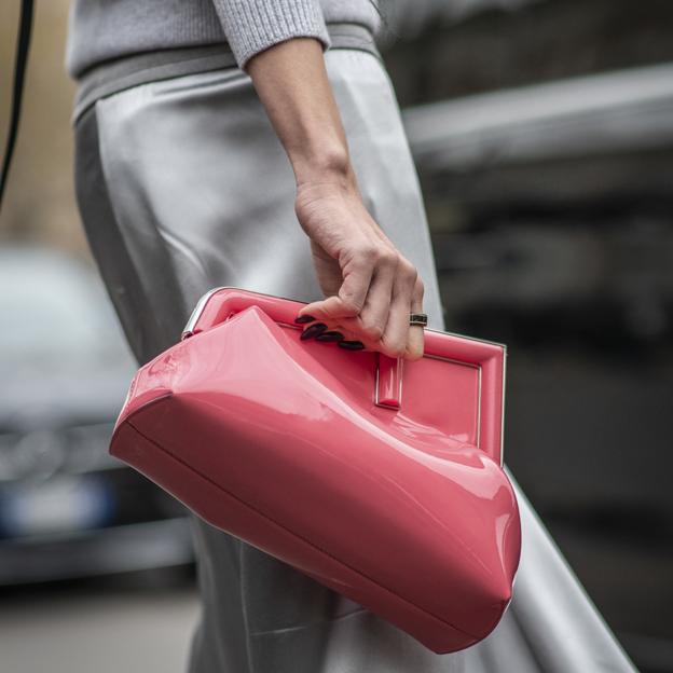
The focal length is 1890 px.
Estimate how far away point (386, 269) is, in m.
1.220
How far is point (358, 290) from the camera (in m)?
1.206
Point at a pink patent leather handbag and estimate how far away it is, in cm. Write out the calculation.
Location: (340, 459)
Endpoints: (155, 359), (518, 560)
Size in the image = √((518 − 155)² + (560 − 359)²) = 415 px
Actual size ≈ 26.0 cm
Depth = focal length × actual size / size in the image = 1890 × 26.0 / 415 = 118.4 cm
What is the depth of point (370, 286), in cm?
121.9
